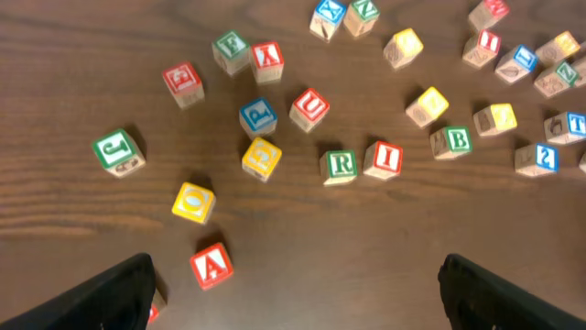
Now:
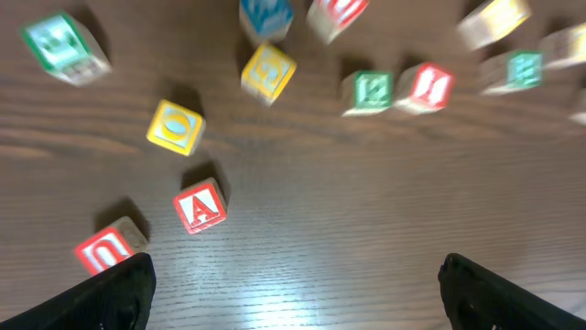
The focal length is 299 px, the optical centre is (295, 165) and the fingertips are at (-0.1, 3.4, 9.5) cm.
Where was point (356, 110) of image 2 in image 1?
[331, 180]
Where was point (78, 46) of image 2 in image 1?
[127, 150]
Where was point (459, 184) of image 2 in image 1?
[431, 236]
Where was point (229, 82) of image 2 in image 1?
[233, 167]
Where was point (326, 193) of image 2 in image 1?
[316, 252]
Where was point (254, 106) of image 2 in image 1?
[252, 184]
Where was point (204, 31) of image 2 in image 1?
[214, 133]
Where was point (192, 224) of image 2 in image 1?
[205, 279]
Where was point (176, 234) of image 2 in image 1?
[190, 293]
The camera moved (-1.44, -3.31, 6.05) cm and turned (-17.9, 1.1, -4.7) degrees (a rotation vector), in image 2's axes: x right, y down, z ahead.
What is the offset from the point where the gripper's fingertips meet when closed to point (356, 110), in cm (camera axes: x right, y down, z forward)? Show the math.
Match in image 1: (331, 180)
Lens distortion: small
Corrected for the turn = (331, 180) rotated by (17.9, -1.1, 4.7) degrees = (329, 88)
Disparity in x = 329 − 356 = -27 px
Pixels from centre = 329 − 295 = 34 px
Depth = (focal length × move right − pixels from centre × move ahead) / disparity = (299 × (-1.44) − 34 × 6.05) / (-27) = (-430.56 − 205.7) / (-27) = -636.26 / (-27) = 23.6 cm
Right of the camera = (x − centre x) × depth / focal length = (356 − 295) × 23.6 / 299 = 4.8 cm
Down from the camera = (y − centre y) × depth / focal length = (110 − 165) × 23.6 / 299 = -4.3 cm
Offset = (right, down, depth) − fingertips = (4.8, -4.3, 23.6) − (-0.1, 3.4, 9.5) = (4.9, -7.7, 14.1) cm
Between the fingers? no
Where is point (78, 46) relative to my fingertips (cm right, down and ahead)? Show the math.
Match in image 1: (127, 150)
Lens distortion: small
Corrected for the turn = (127, 150) rotated by (17.9, -1.1, 4.7) degrees = (112, 35)
Disparity in x = 112 − 78 = 34 px
Pixels from centre = 112 − 295 = -183 px
Depth = (focal length × move right − pixels from centre × move ahead) / disparity = (299 × (-1.44) − (-183) × 6.05) / 34 = (-430.56 − (-1107.15)) / 34 = 676.59 / 34 = 19.9 cm
Right of the camera ≈ -14.6 cm
Down from the camera ≈ -8.1 cm
Offset = (right, down, depth) − fingertips = (-14.6, -8.1, 19.9) − (-0.1, 3.4, 9.5) = (-14.5, -11.5, 10.4) cm
Between the fingers? no
